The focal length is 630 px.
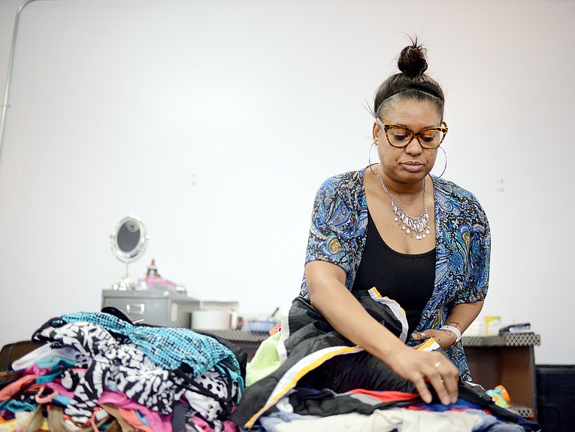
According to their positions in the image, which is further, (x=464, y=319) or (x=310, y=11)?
(x=310, y=11)

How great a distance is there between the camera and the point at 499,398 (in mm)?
2822

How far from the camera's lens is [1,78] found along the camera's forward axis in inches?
167

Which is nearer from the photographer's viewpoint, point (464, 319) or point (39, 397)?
point (39, 397)

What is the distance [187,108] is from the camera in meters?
4.08

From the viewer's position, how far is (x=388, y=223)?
1.48 m

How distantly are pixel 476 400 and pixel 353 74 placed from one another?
327 cm

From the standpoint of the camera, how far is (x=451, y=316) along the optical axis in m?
1.52

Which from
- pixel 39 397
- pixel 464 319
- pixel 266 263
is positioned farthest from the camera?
pixel 266 263

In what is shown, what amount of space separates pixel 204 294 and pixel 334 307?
2.65 metres

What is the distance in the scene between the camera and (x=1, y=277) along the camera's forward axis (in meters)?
3.93

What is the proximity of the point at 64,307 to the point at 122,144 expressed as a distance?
108 cm

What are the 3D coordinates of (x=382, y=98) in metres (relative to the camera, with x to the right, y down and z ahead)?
(0.23, -0.29, 1.54)

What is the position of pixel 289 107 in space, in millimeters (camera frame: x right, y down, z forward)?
(10, -700, 4035)

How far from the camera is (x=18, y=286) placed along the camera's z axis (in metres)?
3.91

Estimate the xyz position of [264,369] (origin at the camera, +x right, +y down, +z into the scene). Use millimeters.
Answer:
(-41, 276, 1130)

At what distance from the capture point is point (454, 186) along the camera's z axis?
1614 mm

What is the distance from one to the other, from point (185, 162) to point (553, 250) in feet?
7.60

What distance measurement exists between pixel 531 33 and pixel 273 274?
2310mm

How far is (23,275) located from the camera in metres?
3.92

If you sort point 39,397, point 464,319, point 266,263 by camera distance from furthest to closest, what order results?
point 266,263 → point 464,319 → point 39,397

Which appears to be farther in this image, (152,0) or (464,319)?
(152,0)

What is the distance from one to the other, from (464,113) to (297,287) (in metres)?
1.52
